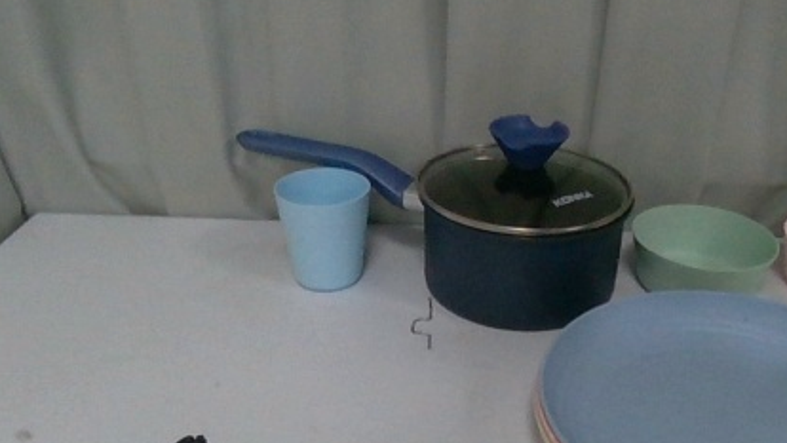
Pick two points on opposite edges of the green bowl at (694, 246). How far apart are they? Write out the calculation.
Physical span ≈ 11.8 cm
Opposite edges: (635, 247), (777, 250)
Span in pixels = √((777 − 635)² + (250 − 247)²) = 142 px
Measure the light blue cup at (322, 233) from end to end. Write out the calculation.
Physical span ≈ 10.2 cm
Opposite edges: (322, 168), (322, 289)
Span in pixels = 289 − 168 = 121 px
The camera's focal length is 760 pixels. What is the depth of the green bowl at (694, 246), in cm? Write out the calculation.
Depth = focal length × physical span ÷ span in pixels = 760 × 11.8 ÷ 142 = 63.2 cm
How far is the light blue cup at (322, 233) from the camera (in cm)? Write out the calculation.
Depth = focal length × physical span ÷ span in pixels = 760 × 10.2 ÷ 121 = 64.1 cm
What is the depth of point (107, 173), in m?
0.711
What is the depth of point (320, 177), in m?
0.633
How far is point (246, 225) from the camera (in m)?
0.731
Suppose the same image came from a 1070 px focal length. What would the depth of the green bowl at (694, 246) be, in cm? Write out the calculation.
Depth = focal length × physical span ÷ span in pixels = 1070 × 11.8 ÷ 142 = 88.9 cm
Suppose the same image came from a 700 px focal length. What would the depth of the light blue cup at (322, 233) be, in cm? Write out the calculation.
Depth = focal length × physical span ÷ span in pixels = 700 × 10.2 ÷ 121 = 59.0 cm
